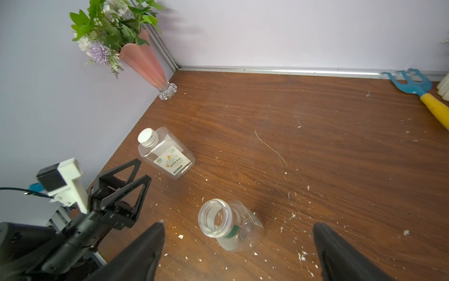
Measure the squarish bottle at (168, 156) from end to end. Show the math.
Real size ≈ 16.2 cm
Edges: (142, 131), (184, 172)
Size in the image = √((184 − 142)² + (172 − 131)²) = 59 px
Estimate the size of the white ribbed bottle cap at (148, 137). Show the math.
Real size ≈ 4.1 cm
Edges: (141, 131), (155, 143)
Size in the image = √((155 − 141)² + (143 − 131)²) = 18 px
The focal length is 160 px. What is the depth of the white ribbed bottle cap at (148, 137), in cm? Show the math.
Distance = focal length × real size / size in the image = 160 × 4.1 / 18 = 36.4 cm
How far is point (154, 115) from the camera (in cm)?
67.1
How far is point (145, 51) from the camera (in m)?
0.56
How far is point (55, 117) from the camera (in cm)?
50.7
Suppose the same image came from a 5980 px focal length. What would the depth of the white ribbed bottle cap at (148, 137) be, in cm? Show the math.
Distance = focal length × real size / size in the image = 5980 × 4.1 / 18 = 1362.1 cm
